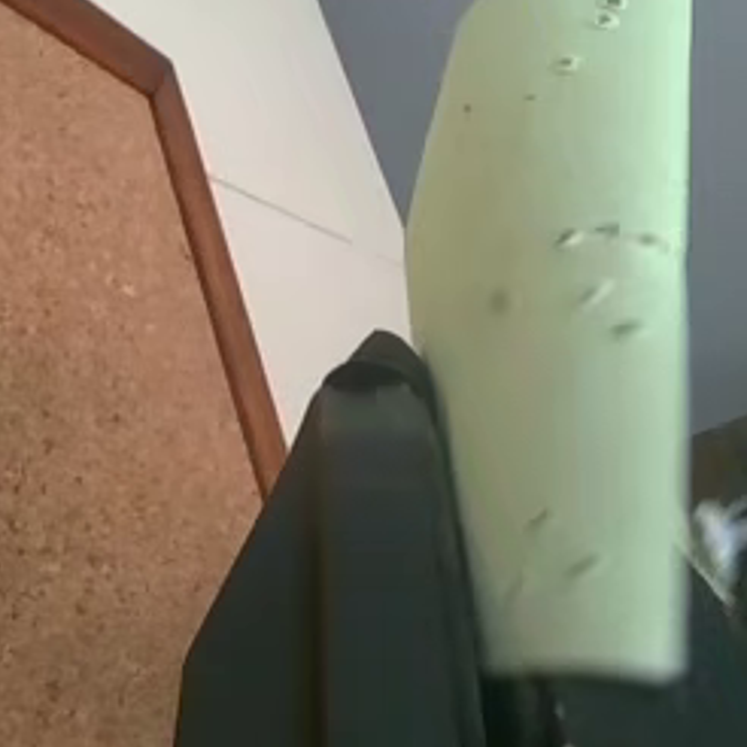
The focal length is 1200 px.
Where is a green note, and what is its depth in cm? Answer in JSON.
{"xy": [569, 323], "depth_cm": 7.4}
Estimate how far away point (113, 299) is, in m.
0.243
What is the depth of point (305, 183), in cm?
46.4
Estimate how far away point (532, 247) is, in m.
0.077
